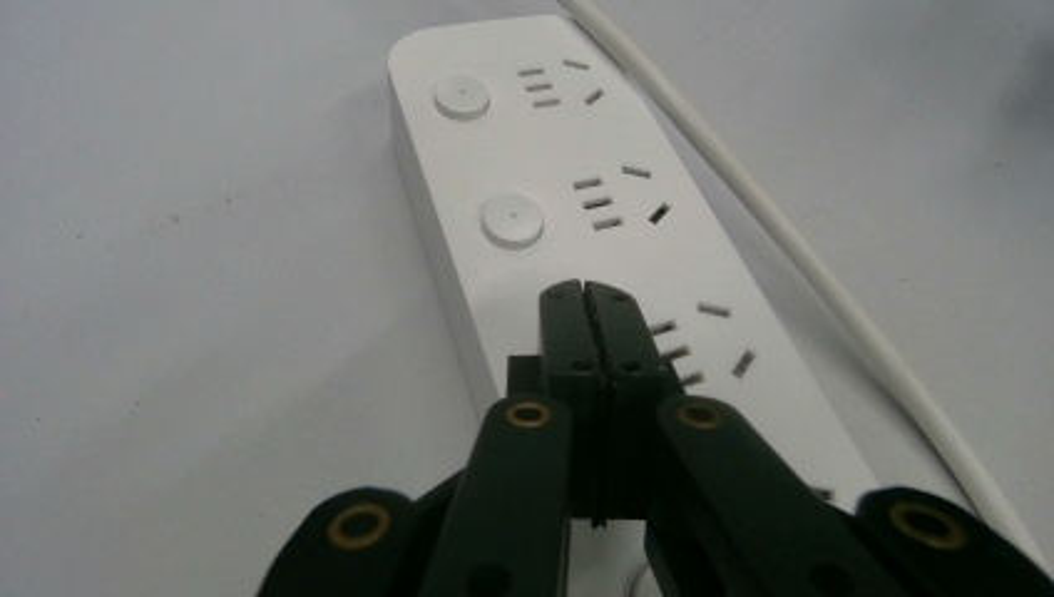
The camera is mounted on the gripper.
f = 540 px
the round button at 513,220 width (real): 14 mm
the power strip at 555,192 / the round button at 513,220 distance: 15 mm
